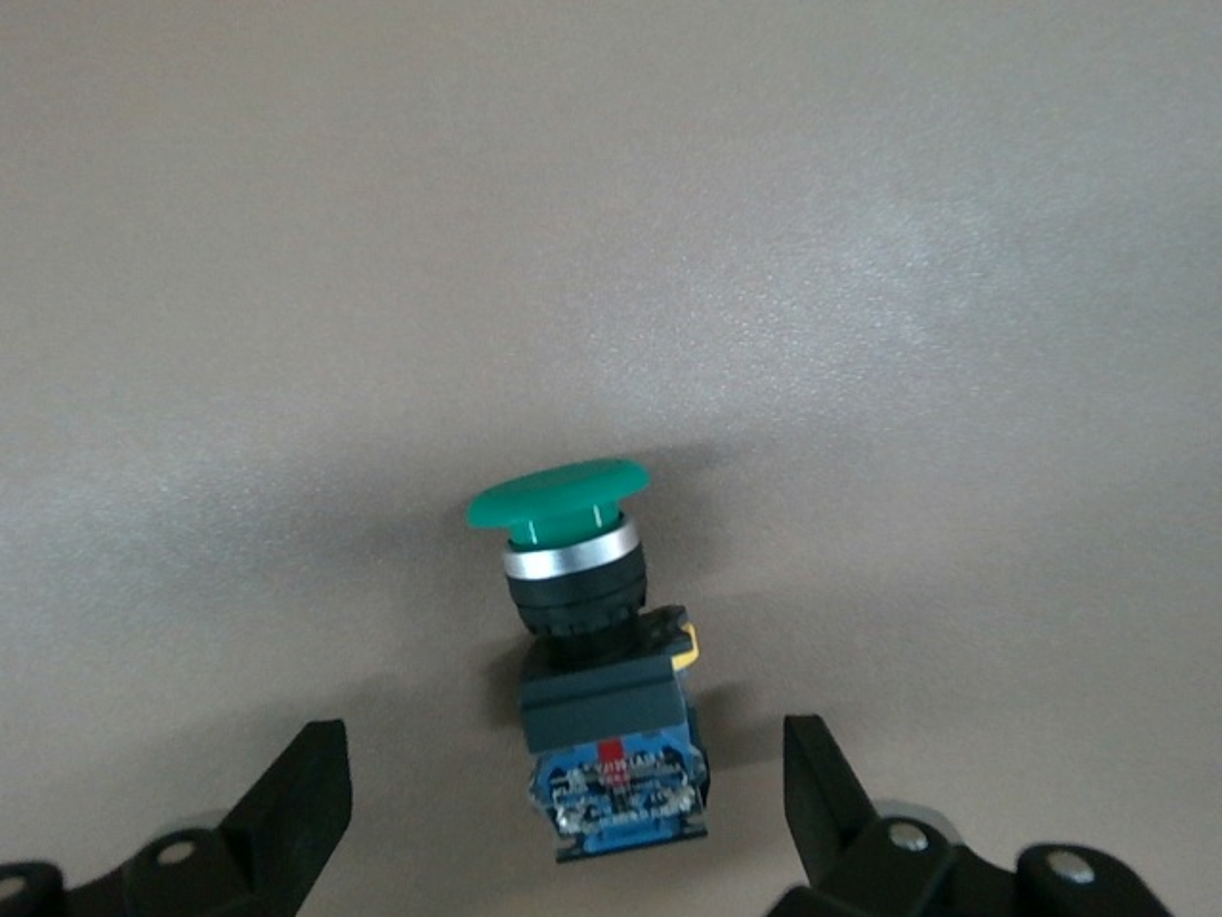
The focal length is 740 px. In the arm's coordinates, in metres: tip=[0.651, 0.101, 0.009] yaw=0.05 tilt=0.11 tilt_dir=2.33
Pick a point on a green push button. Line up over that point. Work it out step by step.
Green push button: at (571, 595)
Where the gripper would land: (567, 730)
Offset right in the image ≈ 0.005 m
Offset up in the image ≈ 0.034 m
Image right, in the arm's axes = (cos(yaw), sin(yaw)) = (cos(0.05), sin(0.05)) = (0.999, 0.050)
Image up, in the arm's axes = (-sin(yaw), cos(yaw)) = (-0.050, 0.999)
Move = offset right × image right + offset up × image up = 0.005 × (0.999, 0.050) + 0.034 × (-0.050, 0.999) = (0.003, 0.034) m
New position = tip + move = (0.651, 0.101) + (0.003, 0.034) = (0.654, 0.135) m
Length of the move = √(0.003² + 0.034²) = 0.034 m
Already lined up (within 0.02 m)? 0.034 ≥ 0.02, so no
